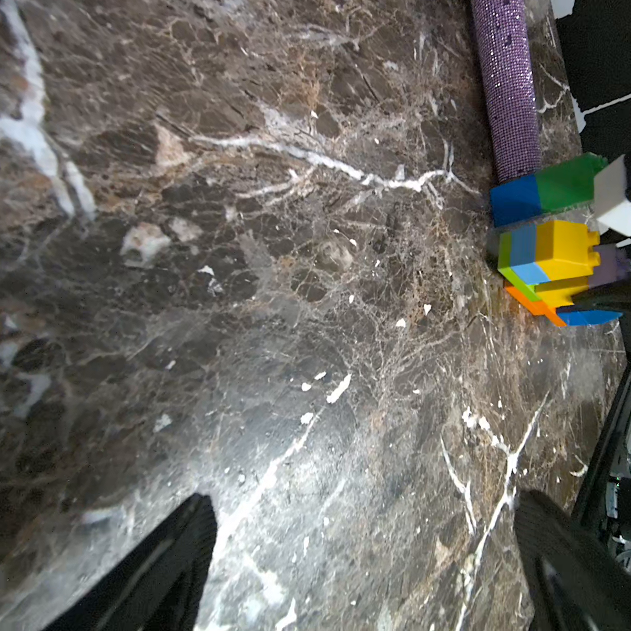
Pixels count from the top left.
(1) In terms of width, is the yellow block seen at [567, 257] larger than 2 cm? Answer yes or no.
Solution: yes
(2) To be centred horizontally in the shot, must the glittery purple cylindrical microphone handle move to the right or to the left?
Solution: left
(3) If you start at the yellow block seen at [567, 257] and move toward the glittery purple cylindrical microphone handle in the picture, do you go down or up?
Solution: up
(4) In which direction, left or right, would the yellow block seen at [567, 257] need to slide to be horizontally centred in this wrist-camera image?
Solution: left
